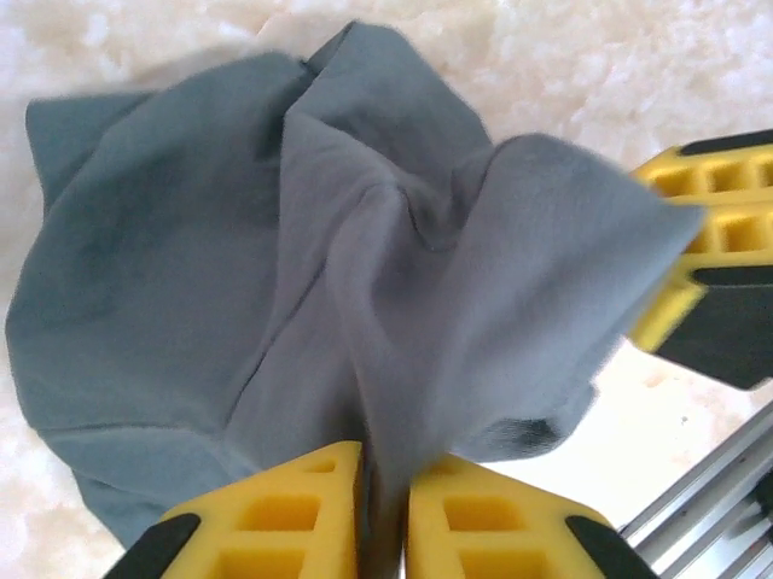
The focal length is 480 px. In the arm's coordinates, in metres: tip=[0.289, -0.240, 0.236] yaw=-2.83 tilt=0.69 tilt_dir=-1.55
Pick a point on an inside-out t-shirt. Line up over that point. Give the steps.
Inside-out t-shirt: pixel (181, 278)
Where the gripper would land: (382, 466)
Offset right in the picture ≈ -0.069 m
Offset up in the picture ≈ 0.070 m
Picture right, in the arm's axes = (cos(yaw), sin(yaw)) = (cos(-2.83), sin(-2.83)) = (-0.952, -0.307)
Picture up, in the arm's axes = (-sin(yaw), cos(yaw)) = (0.307, -0.952)
Move = offset right × picture right + offset up × picture up = -0.069 × (-0.952, -0.307) + 0.070 × (0.307, -0.952) = (0.087, -0.045) m
Goal = tip + move = (0.289, -0.240) + (0.087, -0.045) = (0.376, -0.285) m
Distance to move = √(0.087² + (-0.045)²) = 0.098 m
Lined up already (within 0.02 m)? 0.098 ≥ 0.02, so no
